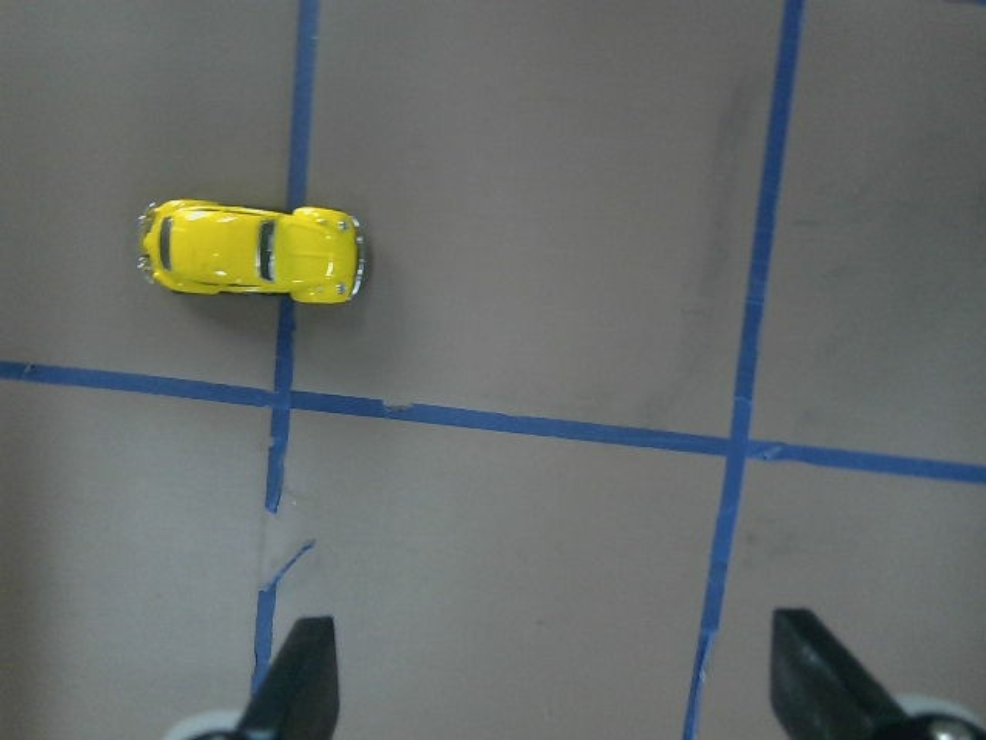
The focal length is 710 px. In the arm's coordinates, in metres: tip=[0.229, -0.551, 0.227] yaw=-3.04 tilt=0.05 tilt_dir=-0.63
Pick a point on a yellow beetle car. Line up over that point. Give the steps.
Yellow beetle car: pixel (207, 247)
Going straight down, the gripper lands at: (535, 451)
Gap right in the image ≈ -0.156 m
Gap up in the image ≈ 0.109 m
Image right, in the arm's axes = (cos(yaw), sin(yaw)) = (cos(-3.04), sin(-3.04)) = (-0.995, -0.101)
Image up, in the arm's axes = (-sin(yaw), cos(yaw)) = (0.101, -0.995)
Move = gap right * image right + gap up * image up = -0.156 * (-0.995, -0.101) + 0.109 * (0.101, -0.995) = (0.166, -0.093) m
Goal = tip + move = (0.229, -0.551) + (0.166, -0.093) = (0.395, -0.644) m
Length of the move = sqrt(0.166^2 + (-0.093)^2) = 0.190 m
Lined up before moving (within 0.02 m)? 0.190 >= 0.02, so no
